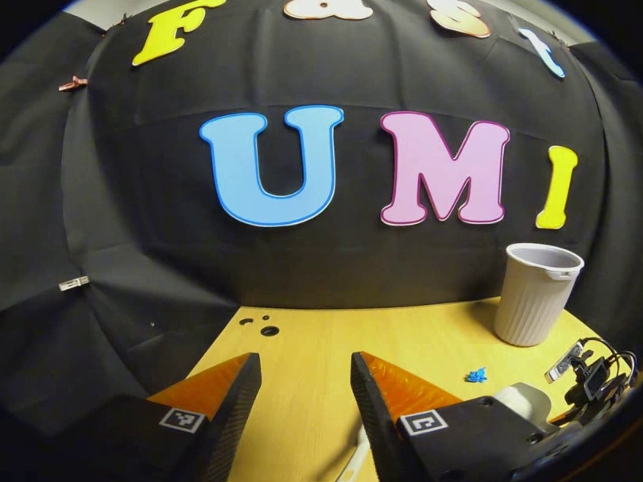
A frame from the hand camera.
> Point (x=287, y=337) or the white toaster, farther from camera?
white toaster not visible
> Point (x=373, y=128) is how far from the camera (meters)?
0.449 m
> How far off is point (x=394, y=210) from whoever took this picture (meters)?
0.518 m
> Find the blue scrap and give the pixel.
(x=476, y=375)
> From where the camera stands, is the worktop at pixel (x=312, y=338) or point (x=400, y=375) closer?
point (x=400, y=375)
